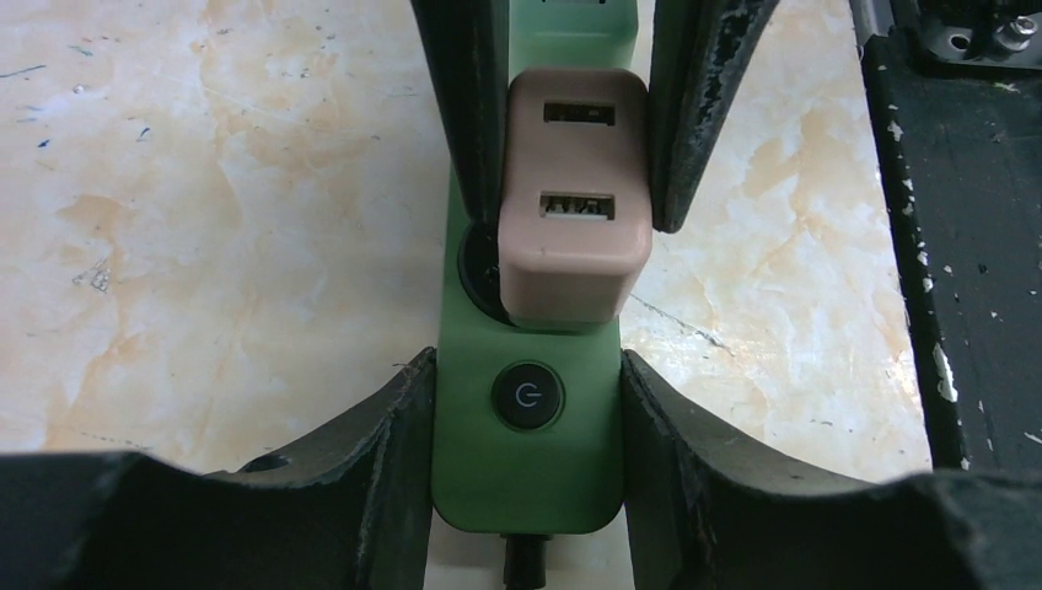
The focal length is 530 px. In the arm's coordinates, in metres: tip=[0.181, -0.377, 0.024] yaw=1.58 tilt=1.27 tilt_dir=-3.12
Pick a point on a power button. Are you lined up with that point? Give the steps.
Power button: at (526, 390)
Going straight down, the gripper lands at: (529, 363)
Gap right in the picture ≈ 0.000 m
Gap up in the picture ≈ -0.012 m
Picture right, in the arm's axes = (cos(yaw), sin(yaw)) = (cos(1.58), sin(1.58)) = (-0.009, 1.000)
Picture up, in the arm's axes = (-sin(yaw), cos(yaw)) = (-1.000, -0.009)
Move = gap right × picture right + gap up × picture up = 0.000 × (-0.009, 1.000) + (-0.012) × (-1.000, -0.009) = (0.012, 0.000) m
New position = tip + move = (0.181, -0.377) + (0.012, 0.000) = (0.193, -0.377) m
Length of the move = √(0.012² + 0.000²) = 0.012 m
Lined up (within 0.02 m)? 0.012 < 0.02, so yes
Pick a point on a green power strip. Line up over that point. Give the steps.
Green power strip: at (519, 479)
Going straight down, the gripper lands at: (529, 363)
Gap right in the picture ≈ -0.001 m
Gap up in the picture ≈ -0.032 m
Picture right, in the arm's axes = (cos(yaw), sin(yaw)) = (cos(1.58), sin(1.58)) = (-0.009, 1.000)
Picture up, in the arm's axes = (-sin(yaw), cos(yaw)) = (-1.000, -0.009)
Move = gap right × picture right + gap up × picture up = -0.001 × (-0.009, 1.000) + (-0.032) × (-1.000, -0.009) = (0.032, -0.001) m
New position = tip + move = (0.181, -0.377) + (0.032, -0.001) = (0.213, -0.378) m
Length of the move = √(0.032² + (-0.001)²) = 0.032 m
Lined up before the move (within 0.02 m)? 0.032 ≥ 0.02, so no
